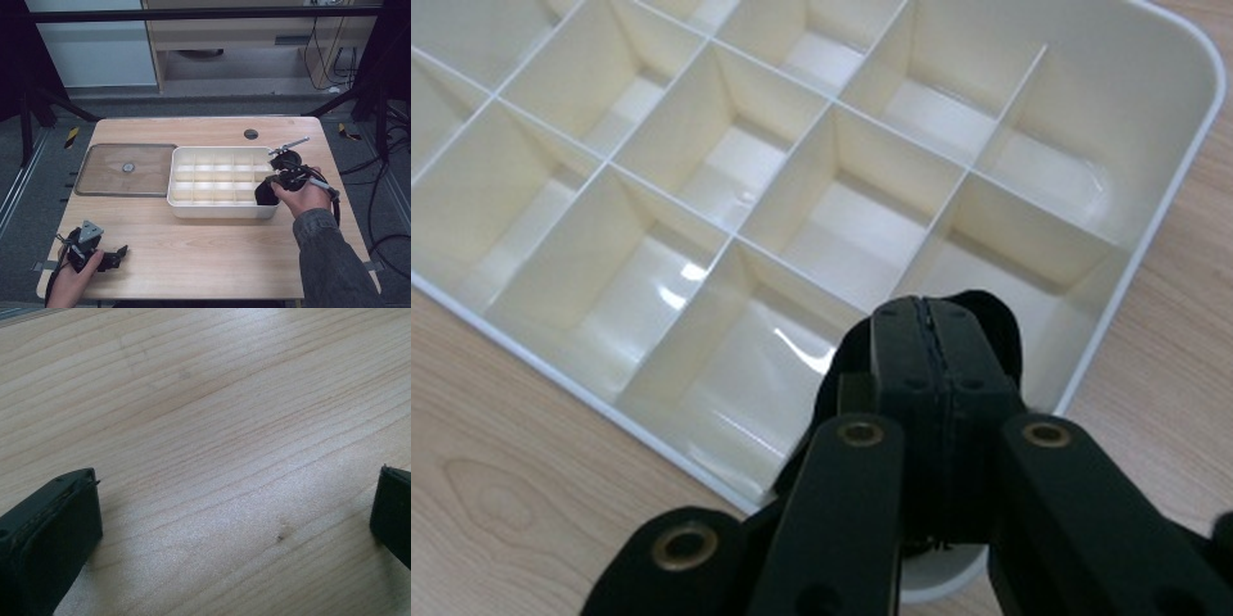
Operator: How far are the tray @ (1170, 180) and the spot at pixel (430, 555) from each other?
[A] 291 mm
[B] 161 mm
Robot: A
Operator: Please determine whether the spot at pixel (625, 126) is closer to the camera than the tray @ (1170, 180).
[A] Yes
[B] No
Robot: B
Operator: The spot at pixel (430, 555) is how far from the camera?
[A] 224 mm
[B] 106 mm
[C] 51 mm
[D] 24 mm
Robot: A
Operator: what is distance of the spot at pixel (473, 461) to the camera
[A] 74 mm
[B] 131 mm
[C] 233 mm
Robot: C
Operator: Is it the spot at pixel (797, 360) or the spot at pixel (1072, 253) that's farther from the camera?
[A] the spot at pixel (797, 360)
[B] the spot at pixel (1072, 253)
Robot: A
